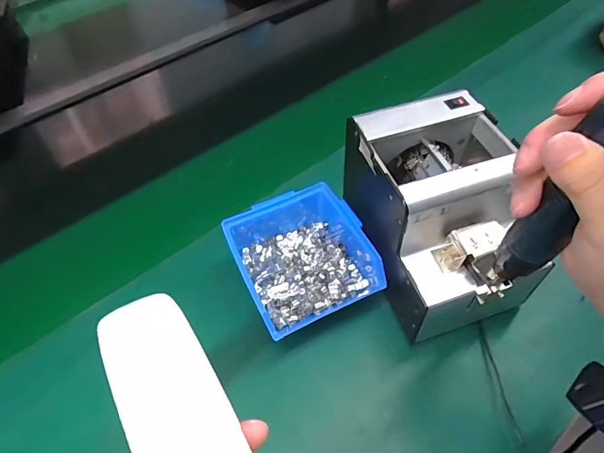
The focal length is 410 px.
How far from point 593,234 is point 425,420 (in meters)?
0.237

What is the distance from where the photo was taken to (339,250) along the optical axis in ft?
1.459

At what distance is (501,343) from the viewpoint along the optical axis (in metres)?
0.395

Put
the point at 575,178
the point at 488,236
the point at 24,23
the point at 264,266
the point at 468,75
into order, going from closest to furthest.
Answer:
the point at 575,178 → the point at 488,236 → the point at 264,266 → the point at 468,75 → the point at 24,23

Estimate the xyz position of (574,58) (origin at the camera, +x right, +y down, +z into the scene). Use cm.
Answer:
(47.8, -29.5, 70.5)

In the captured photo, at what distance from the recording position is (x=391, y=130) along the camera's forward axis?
1.215 feet

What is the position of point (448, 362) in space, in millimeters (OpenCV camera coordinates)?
(140, 130, 385)

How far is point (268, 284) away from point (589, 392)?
0.278 meters

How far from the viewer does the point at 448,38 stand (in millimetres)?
660

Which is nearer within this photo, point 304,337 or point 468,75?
point 304,337

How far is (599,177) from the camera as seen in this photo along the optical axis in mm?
178

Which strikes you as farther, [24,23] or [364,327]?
[24,23]

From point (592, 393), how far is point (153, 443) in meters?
0.237

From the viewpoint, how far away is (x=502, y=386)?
0.361m

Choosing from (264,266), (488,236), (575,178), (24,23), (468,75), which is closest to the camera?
(575,178)

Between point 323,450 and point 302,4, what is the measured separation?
91.0 cm

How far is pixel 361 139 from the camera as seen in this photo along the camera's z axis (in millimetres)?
369

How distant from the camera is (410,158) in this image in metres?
0.417

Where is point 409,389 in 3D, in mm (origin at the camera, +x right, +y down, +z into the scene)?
(99, 150, 372)

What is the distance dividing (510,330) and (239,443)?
0.331 meters

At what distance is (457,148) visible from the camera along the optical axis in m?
0.415

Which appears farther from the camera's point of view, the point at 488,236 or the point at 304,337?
the point at 304,337

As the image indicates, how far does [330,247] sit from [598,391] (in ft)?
0.883
